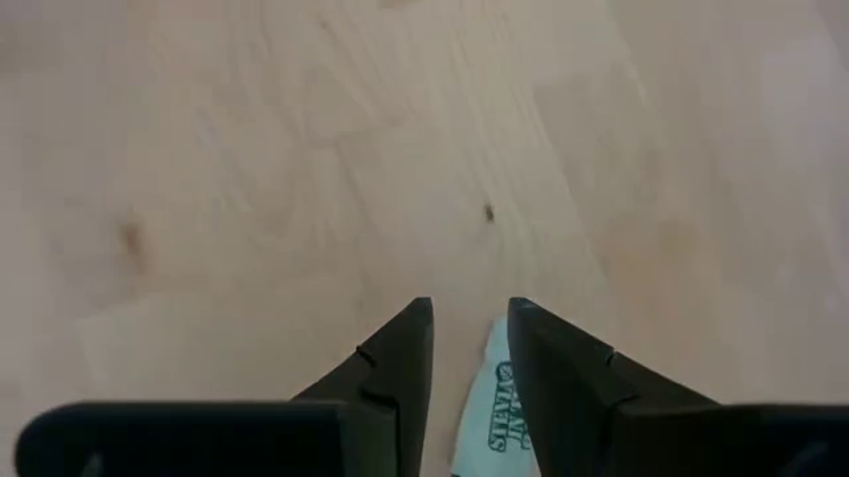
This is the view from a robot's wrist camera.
> I need to point straight at the sachet at pixel (499, 396). How much left/right, how much up/down? Round it.
Right 2 cm, then down 5 cm
